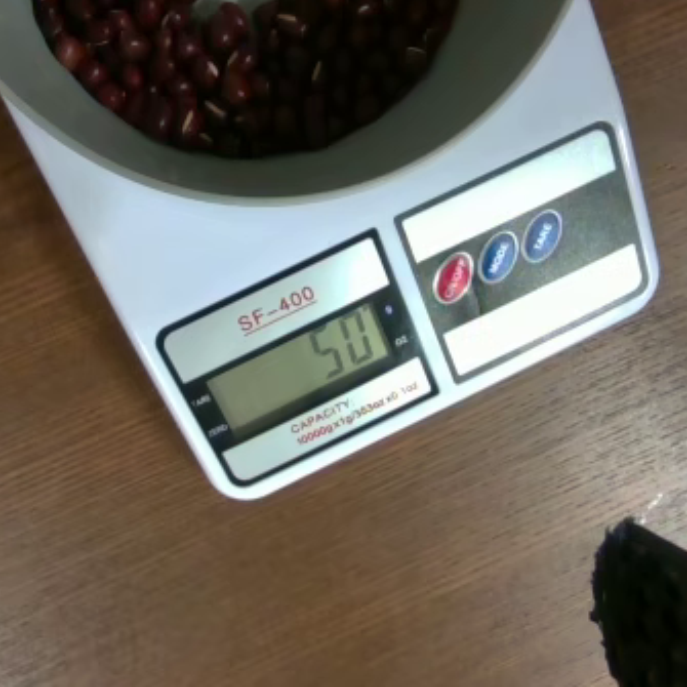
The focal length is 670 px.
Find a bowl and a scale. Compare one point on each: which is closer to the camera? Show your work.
Bowl: pixel (530, 3), depth ≈ 13.8 cm
Scale: pixel (325, 316), depth ≈ 19.0 cm
Compare the depths: 13.8 < 19.0
Answer: bowl
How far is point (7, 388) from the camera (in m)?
0.202
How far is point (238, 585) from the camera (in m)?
0.224
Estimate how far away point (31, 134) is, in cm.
16.8
